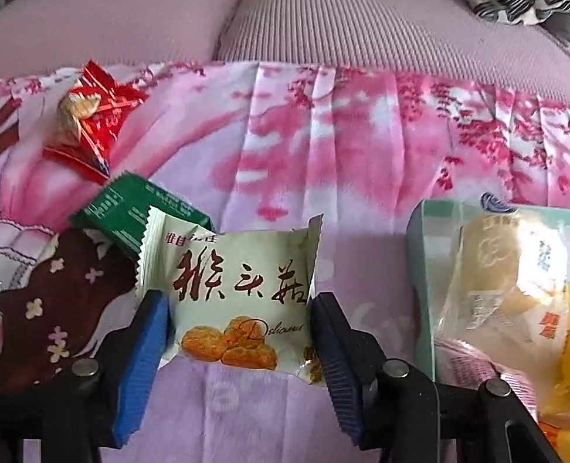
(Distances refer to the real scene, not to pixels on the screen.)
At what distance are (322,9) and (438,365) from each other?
1.400ft

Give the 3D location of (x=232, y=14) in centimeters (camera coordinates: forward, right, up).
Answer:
(50.5, -7.6, 35.1)

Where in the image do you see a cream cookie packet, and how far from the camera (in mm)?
(235, 289), 118 mm

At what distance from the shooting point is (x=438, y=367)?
0.442ft

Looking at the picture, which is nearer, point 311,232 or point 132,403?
point 132,403

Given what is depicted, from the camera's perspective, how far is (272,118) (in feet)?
0.861

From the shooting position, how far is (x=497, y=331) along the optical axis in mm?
136

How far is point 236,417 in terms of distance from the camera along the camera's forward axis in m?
0.146

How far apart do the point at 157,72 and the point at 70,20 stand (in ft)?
1.047

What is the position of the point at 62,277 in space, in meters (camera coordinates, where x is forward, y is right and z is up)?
(0.181, -0.128, -0.030)

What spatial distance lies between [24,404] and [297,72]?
31.8cm

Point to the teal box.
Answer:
(419,235)

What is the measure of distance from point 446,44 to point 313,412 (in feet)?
1.302

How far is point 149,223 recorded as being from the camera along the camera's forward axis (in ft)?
0.428

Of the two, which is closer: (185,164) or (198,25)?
(185,164)

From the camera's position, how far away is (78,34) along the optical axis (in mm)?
399

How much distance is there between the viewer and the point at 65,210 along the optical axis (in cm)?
20.8

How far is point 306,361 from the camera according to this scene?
0.108 m

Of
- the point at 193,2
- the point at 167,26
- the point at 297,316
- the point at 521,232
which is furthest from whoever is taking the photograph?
the point at 193,2
